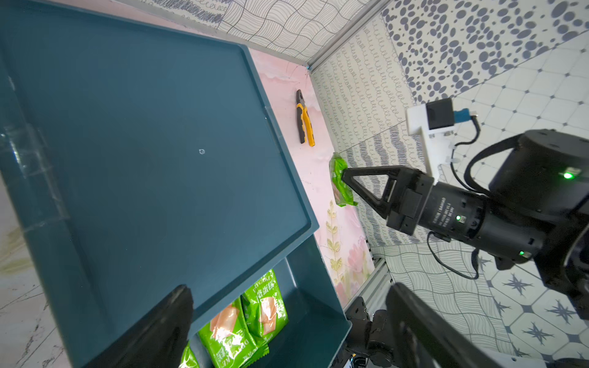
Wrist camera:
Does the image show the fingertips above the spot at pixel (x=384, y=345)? yes
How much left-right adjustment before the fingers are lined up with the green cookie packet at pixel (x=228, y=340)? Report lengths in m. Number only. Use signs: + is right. -0.054
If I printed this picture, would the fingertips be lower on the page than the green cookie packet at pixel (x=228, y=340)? no
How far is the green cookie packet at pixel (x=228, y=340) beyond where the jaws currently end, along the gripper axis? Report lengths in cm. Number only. 3.9
